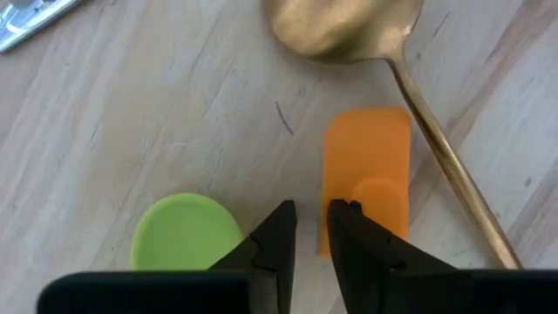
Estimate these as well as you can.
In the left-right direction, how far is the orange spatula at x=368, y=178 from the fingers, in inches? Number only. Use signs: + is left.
-0.8

